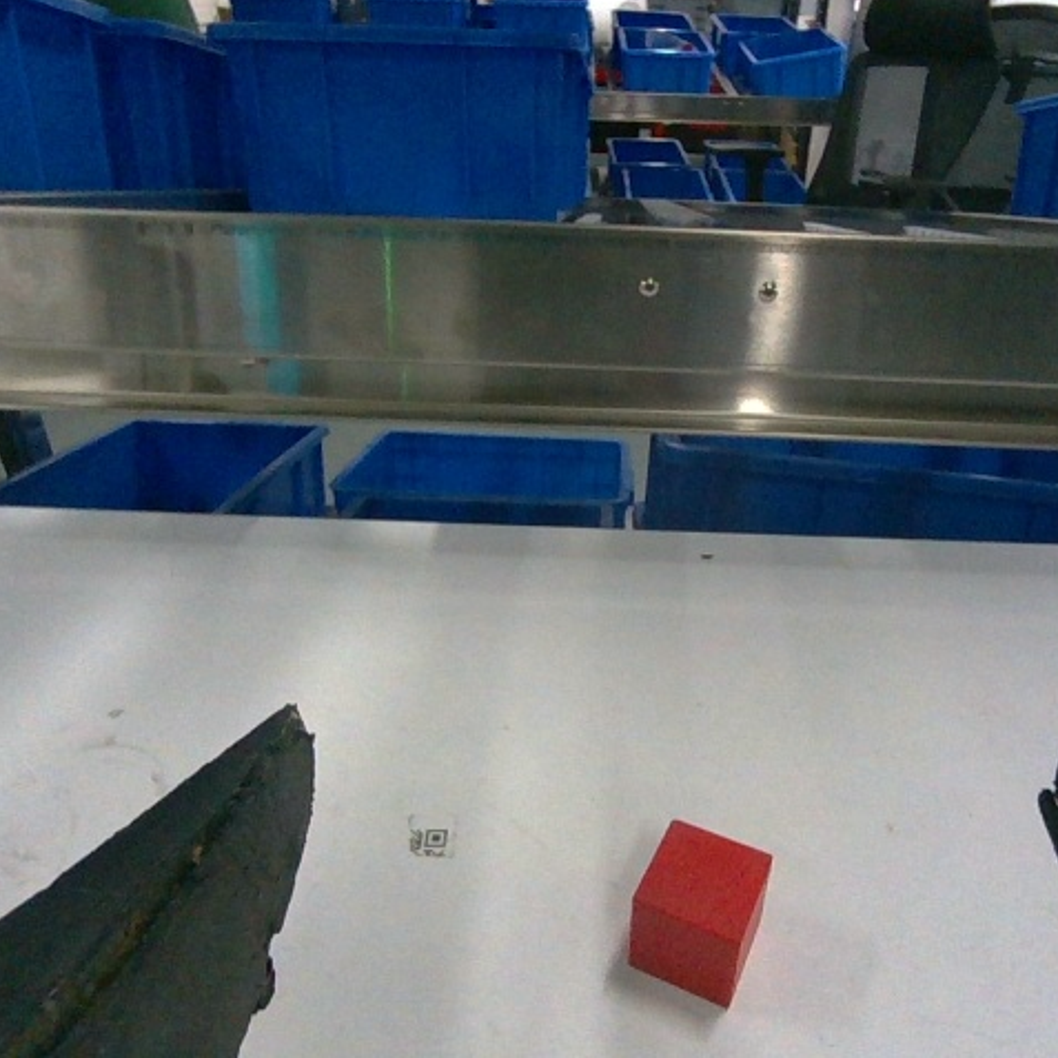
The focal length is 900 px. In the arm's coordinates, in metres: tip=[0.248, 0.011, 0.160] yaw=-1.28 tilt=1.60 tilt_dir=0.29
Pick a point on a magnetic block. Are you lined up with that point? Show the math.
Magnetic block: at (702, 908)
Spot straight below the gripper: below the picture
Gap right in the picture: about 0.023 m
Gap up in the picture: about 0.111 m
Picture right, in the arm's axes = (cos(yaw), sin(yaw)) = (cos(-1.28), sin(-1.28)) = (0.287, -0.958)
Picture up, in the arm's axes = (-sin(yaw), cos(yaw)) = (0.958, 0.287)
Move = gap right * picture right + gap up * picture up = 0.023 * (0.287, -0.958) + 0.111 * (0.958, 0.287) = (0.113, 0.010) m
New position = tip + move = (0.248, 0.011) + (0.113, 0.010) = (0.361, 0.021) m
Length of the move = sqrt(0.113^2 + 0.010^2) = 0.113 m
Lined up (within 0.02 m)? 0.113 >= 0.02, so no
